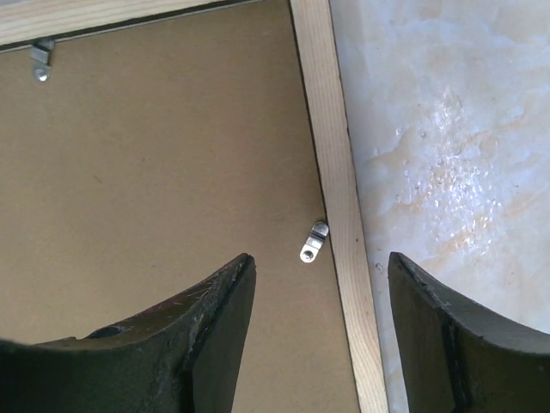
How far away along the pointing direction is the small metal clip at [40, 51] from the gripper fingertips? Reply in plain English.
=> In the pointing direction, the distance still to close between the jaws and the small metal clip at [40, 51] is 8.1 centimeters.
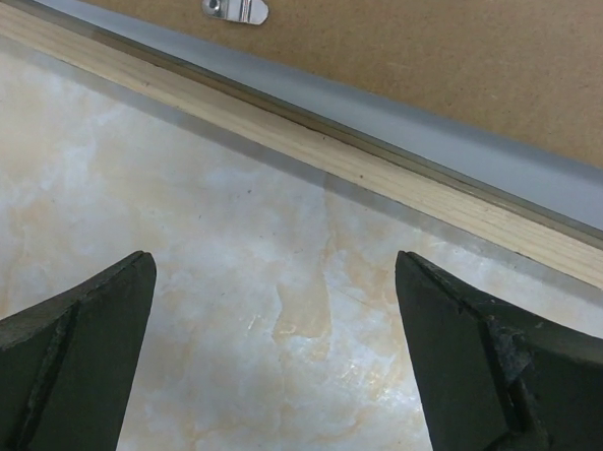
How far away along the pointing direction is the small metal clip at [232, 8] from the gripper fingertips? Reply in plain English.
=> In the pointing direction, the distance still to close between the jaws and the small metal clip at [232, 8] is 5.5 centimeters.
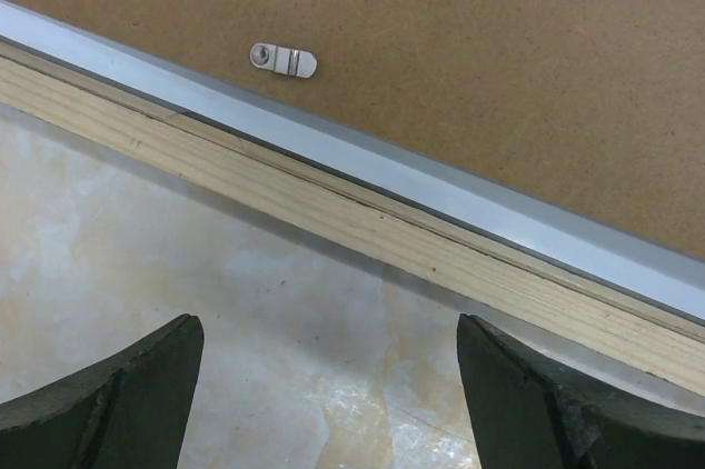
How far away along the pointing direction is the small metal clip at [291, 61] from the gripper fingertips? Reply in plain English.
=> In the pointing direction, the distance still to close between the jaws and the small metal clip at [291, 61] is 7.0 centimeters.
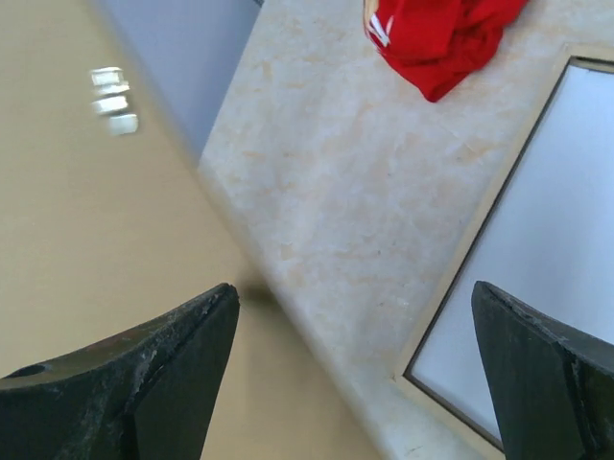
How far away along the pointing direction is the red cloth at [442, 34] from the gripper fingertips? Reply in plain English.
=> In the pointing direction, the distance still to close between the jaws and the red cloth at [442, 34] is 41.5 centimeters.
